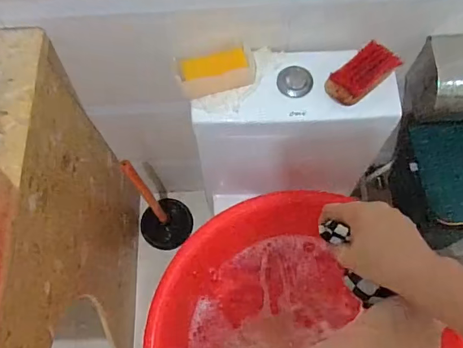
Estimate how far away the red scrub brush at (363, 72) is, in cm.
69.2
